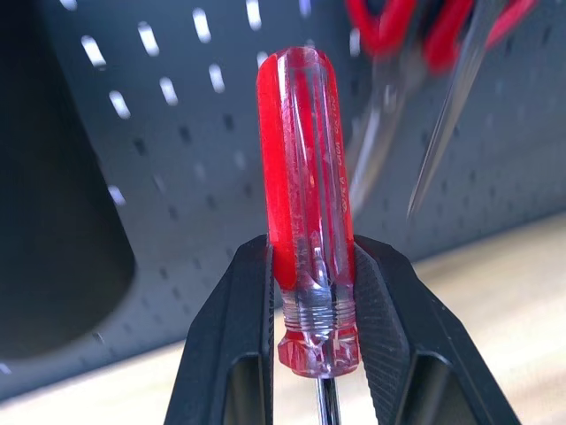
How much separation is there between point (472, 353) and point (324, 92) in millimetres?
69

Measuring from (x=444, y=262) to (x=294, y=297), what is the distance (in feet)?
0.784

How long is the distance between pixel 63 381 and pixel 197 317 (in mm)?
280

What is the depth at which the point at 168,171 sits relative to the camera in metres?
0.183

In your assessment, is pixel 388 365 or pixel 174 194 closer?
pixel 388 365

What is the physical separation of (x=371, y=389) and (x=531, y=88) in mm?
217

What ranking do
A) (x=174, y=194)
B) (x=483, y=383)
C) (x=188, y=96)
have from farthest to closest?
(x=174, y=194), (x=188, y=96), (x=483, y=383)

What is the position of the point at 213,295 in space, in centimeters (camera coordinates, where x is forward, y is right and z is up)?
(7.4, -1.5, -1.7)

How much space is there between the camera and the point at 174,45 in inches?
5.65

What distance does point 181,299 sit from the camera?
247mm

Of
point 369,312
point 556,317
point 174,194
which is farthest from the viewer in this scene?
point 556,317

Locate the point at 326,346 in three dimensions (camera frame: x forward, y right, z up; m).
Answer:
(0.090, 0.011, -0.034)

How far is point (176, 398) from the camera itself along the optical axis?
2.18 inches

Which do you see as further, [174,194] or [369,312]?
[174,194]

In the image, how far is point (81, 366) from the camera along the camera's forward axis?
0.271 m

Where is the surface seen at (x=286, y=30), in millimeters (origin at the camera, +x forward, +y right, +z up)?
(148, 2, 78)

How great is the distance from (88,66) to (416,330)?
0.152 meters

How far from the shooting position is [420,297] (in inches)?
2.74

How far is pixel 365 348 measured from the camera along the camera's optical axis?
3.34 inches

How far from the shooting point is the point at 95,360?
27.3 centimetres

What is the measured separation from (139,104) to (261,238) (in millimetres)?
98

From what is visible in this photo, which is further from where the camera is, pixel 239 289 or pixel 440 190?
pixel 440 190

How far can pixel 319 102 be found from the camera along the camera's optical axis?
93 millimetres
